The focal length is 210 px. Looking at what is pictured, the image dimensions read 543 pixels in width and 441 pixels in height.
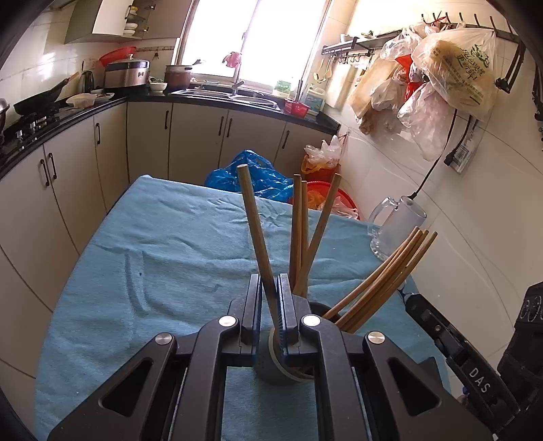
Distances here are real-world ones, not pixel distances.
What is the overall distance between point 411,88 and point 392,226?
0.55 metres

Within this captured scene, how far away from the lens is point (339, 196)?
900 mm

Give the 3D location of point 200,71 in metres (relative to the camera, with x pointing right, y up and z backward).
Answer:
(-0.606, 1.356, -1.385)

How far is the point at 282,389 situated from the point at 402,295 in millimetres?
331

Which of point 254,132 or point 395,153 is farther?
point 254,132

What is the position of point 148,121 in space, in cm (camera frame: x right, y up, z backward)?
(-80.4, 69.2, -108.4)

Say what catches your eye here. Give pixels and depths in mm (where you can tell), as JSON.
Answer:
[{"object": "grey holder cup", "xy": [271, 366], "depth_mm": 173}, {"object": "glass mug", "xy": [397, 227]}, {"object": "single chopstick", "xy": [254, 224]}]

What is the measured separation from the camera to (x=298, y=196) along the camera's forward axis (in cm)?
15.0

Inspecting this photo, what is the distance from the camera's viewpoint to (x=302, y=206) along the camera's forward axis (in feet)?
0.51

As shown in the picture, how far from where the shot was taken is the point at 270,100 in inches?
55.23

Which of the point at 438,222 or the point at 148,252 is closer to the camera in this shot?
the point at 148,252

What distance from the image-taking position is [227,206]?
0.44 m

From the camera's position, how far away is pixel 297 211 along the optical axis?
0.15 m

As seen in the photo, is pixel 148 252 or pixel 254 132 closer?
pixel 148 252

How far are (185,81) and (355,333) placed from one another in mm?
1793

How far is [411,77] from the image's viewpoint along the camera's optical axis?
17.63 inches

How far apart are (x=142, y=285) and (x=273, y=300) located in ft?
0.76

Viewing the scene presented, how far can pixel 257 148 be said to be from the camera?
51.06 inches
